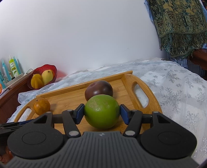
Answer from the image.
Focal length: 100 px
The orange @ <41, 106> is how far from the camera?
A: 4.3 inches B: 16.3 inches C: 8.4 inches D: 2.2 inches
C
will need to grip the green fruit @ <102, 111>, how wide is it
A: 1.2 inches B: 1.9 inches
B
In three-dimensional space, how far apart are the green fruit @ <102, 111> and the purple fruit @ <98, 89>?
A: 3.5 inches B: 7.0 inches
A
Depth reading at the green fruit @ <102, 111>?
A: 4.5 inches B: 2.8 inches
A
